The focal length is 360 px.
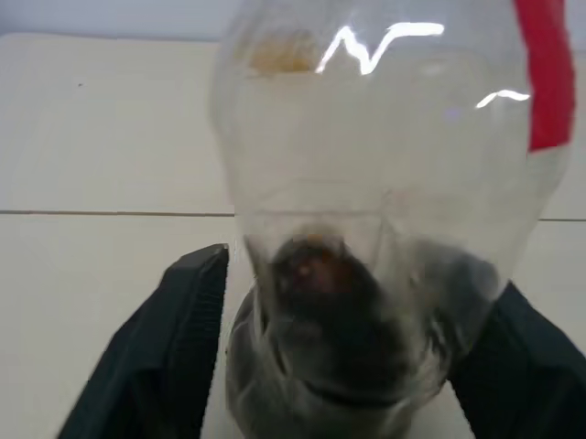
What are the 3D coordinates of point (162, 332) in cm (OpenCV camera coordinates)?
(-2.2, 1.9, 6.2)

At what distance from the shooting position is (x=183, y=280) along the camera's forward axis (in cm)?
7.4

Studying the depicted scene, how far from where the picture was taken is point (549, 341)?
0.211 ft

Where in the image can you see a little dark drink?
(339,303)

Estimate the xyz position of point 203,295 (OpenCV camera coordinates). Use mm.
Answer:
(-18, 15, 75)

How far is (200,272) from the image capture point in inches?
3.04

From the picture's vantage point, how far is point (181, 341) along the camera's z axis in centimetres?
6.3

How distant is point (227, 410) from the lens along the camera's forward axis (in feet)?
0.346

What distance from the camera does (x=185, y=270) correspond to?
0.078 m

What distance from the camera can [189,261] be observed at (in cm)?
8.2

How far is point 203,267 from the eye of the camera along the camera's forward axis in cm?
7.9
